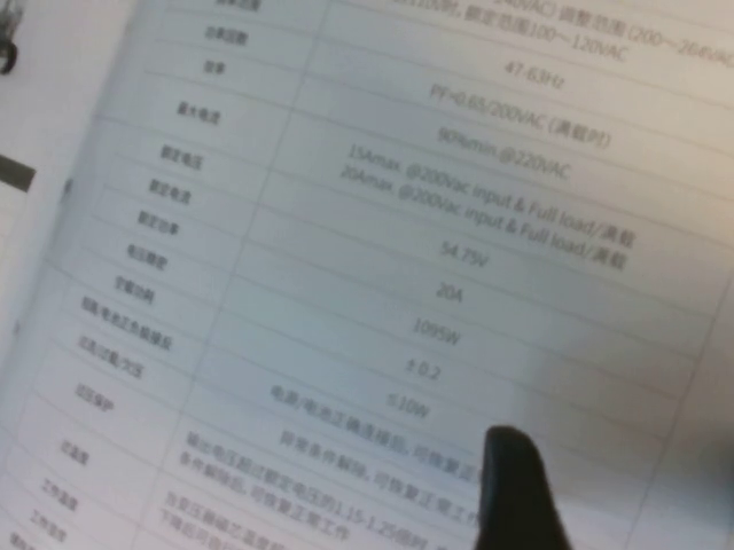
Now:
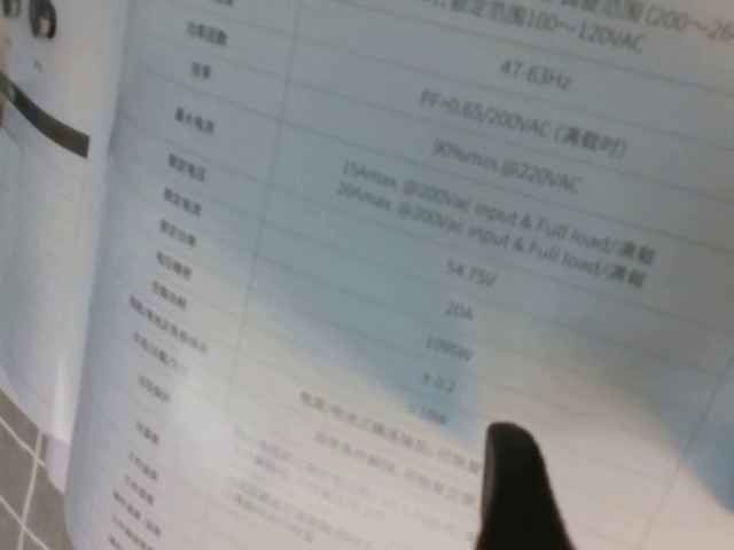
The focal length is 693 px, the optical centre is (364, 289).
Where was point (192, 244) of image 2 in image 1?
[173, 233]
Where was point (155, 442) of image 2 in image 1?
[83, 464]
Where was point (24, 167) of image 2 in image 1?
out of view
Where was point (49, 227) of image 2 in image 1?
out of view
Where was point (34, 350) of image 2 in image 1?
out of view
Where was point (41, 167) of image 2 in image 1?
out of view
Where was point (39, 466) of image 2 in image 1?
out of view
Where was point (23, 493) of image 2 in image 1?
out of view
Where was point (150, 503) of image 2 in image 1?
[62, 542]
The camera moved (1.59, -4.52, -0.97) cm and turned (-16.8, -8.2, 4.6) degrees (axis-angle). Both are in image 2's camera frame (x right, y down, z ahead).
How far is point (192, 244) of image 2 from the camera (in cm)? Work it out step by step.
Same point in image 1: (173, 233)
Lens distortion: small
With the camera's turn undone = (173, 233) rotated by (16.8, 8.2, -4.6) degrees = (256, 35)
Disparity in y = 35 - 244 = -209 px
Pixels from centre = 35 - 289 = -254 px
Depth = (focal length · move down - pixels from centre · move ahead) / disparity = (693 · (-4.52) - (-254) · (-0.97)) / (-209) = (-3132.36 - 246.38) / (-209) = -3378.74 / (-209) = 16.2 cm
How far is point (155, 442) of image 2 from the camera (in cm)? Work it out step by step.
Same point in image 1: (83, 464)
Lens distortion: small
With the camera's turn undone = (83, 464) rotated by (16.8, 8.2, -4.6) degrees = (206, 270)
Disparity in y = 270 - 442 = -172 px
Pixels from centre = 270 - 289 = -19 px
Depth = (focal length · move down - pixels from centre · move ahead) / disparity = (693 · (-4.52) - (-19) · (-0.97)) / (-172) = (-3132.36 - 18.43) / (-172) = -3150.79 / (-172) = 18.3 cm
